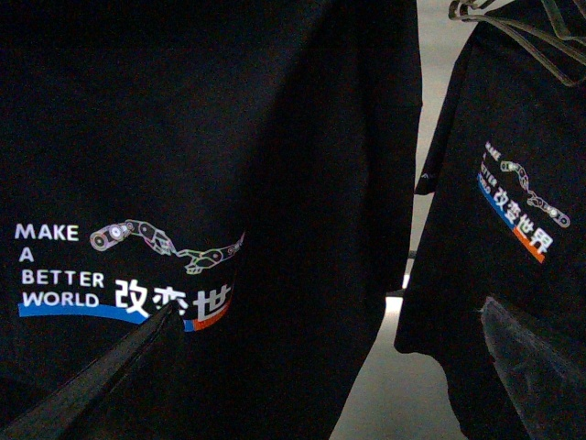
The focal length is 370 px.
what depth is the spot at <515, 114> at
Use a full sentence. The estimated depth of the spot at <515, 114> from the camera is 522 millimetres.
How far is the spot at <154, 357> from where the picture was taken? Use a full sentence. The z-distance from the camera to the spot at <154, 357> is 84 millimetres.
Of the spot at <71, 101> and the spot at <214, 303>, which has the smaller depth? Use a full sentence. Comparing the spot at <71, 101> with the spot at <214, 303>, the nearer to the camera is the spot at <71, 101>.
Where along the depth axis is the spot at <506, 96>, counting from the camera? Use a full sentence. Measured from the camera, the spot at <506, 96> is 537 millimetres away.
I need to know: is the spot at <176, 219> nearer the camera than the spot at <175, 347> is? No.
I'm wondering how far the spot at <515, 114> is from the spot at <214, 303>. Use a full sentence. From the spot at <214, 303> to the spot at <515, 114> it is 501 millimetres.
